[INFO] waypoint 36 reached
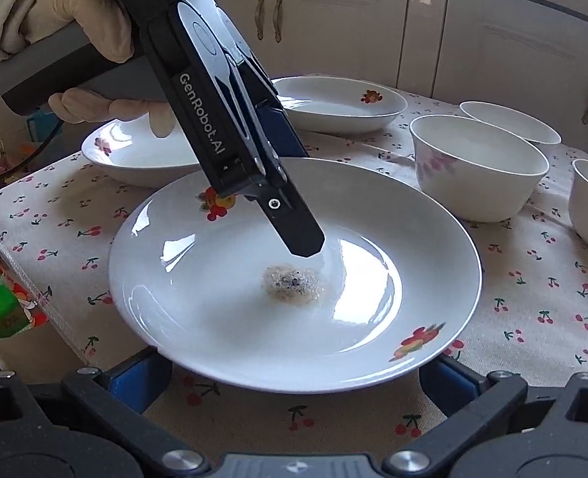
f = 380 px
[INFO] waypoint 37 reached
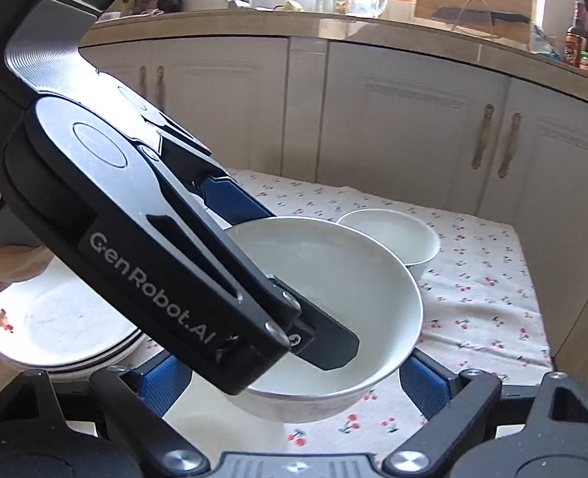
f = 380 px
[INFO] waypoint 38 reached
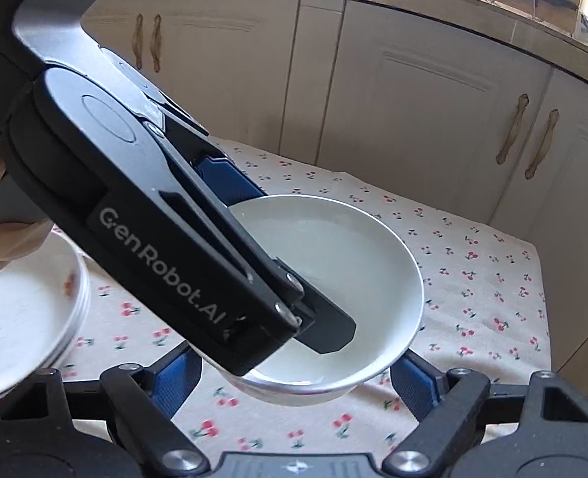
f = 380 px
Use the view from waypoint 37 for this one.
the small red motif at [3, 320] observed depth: 29 cm
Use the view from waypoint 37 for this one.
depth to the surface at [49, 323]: 31 cm
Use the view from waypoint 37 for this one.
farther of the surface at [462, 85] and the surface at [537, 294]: the surface at [537, 294]
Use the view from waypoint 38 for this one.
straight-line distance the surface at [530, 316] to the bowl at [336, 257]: 28 cm
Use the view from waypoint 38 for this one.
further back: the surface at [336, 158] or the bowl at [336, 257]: the surface at [336, 158]
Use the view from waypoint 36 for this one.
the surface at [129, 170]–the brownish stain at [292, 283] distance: 16 cm
